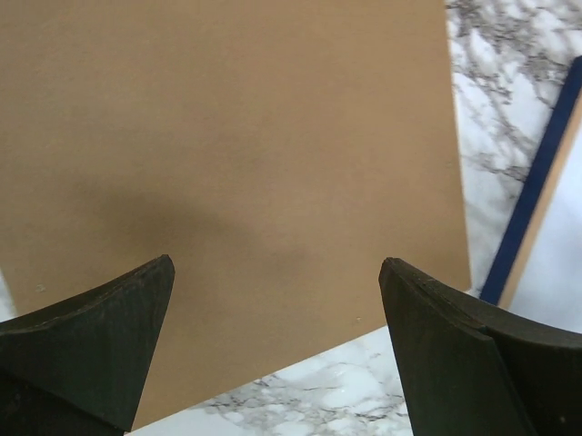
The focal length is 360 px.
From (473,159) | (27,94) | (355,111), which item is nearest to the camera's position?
(27,94)

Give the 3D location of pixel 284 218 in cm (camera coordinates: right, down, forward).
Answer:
(-0.6, -0.3, 23.3)

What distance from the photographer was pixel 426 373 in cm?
10.1

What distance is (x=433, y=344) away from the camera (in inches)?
3.80

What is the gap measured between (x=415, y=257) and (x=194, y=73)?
0.669ft

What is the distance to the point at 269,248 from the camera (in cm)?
23.2

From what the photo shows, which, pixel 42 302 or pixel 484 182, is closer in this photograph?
pixel 42 302

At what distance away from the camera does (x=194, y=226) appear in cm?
21.3

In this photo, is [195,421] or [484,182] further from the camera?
[484,182]

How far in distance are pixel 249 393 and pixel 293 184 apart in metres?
0.145

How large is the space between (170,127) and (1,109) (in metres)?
0.078

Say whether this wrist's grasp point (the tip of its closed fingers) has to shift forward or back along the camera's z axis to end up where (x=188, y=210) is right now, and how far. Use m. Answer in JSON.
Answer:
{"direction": "forward", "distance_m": 0.061}

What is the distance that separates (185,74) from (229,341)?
165 mm

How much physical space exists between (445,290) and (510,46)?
28.0cm

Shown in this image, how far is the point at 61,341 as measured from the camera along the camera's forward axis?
0.076 metres

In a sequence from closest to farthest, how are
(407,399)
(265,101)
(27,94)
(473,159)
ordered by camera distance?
(407,399)
(27,94)
(265,101)
(473,159)

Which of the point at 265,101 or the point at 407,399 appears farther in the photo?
the point at 265,101

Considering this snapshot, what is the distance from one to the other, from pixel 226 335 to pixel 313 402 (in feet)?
0.291

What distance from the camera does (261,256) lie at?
23.1 cm

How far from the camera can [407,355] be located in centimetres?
11.6

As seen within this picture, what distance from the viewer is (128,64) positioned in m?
0.189

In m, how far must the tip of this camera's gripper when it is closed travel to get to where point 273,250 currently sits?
0.085

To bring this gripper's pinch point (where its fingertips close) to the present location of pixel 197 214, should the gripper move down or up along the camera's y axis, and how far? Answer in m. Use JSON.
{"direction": "up", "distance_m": 0.023}

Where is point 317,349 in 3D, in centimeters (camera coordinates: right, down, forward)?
(1.8, 9.2, 25.6)

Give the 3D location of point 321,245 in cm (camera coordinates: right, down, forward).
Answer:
(1.9, 1.6, 24.6)

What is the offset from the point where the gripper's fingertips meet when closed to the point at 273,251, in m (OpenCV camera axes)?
(-0.007, 0.000, 0.084)

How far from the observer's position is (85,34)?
7.09 inches
